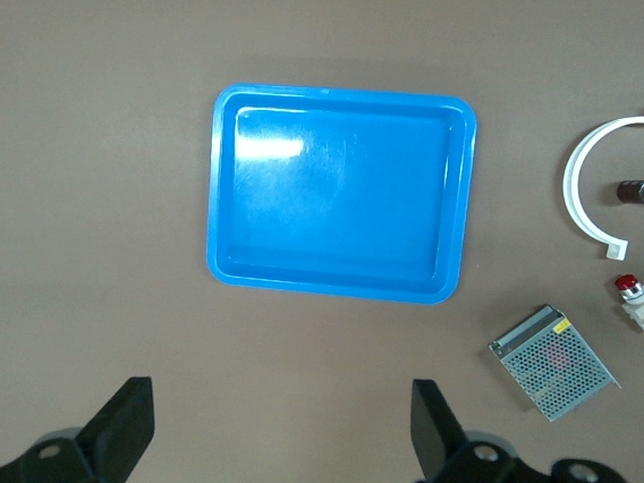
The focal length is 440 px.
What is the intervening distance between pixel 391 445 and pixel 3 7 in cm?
82.2

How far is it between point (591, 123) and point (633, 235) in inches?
6.23

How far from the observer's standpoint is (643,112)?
0.563m

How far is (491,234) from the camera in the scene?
0.594 metres

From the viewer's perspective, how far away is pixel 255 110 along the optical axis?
1.920 ft

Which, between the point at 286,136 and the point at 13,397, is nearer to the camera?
the point at 286,136

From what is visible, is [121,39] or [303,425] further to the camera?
[303,425]

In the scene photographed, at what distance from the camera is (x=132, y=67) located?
23.11 inches

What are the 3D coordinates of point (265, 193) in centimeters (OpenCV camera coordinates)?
(-7.7, -6.6, 60.0)

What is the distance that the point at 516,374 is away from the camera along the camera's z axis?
1.915 ft

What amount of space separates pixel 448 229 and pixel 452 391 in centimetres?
23.5

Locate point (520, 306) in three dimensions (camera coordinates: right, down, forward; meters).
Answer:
(0.271, 0.089, 0.605)

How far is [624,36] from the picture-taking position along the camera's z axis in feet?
1.811

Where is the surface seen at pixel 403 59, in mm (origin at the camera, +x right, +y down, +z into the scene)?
(105, -236, 569)

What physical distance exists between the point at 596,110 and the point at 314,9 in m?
0.385

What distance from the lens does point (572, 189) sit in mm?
562

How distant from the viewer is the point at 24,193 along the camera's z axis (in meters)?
0.619

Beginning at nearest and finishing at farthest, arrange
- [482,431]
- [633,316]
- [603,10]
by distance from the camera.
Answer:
[603,10] → [633,316] → [482,431]

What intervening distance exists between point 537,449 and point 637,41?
558 millimetres

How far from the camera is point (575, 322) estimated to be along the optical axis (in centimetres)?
60.5

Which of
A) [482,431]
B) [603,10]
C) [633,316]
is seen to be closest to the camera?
[603,10]

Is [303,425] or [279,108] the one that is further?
[303,425]

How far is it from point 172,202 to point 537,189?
0.494 m
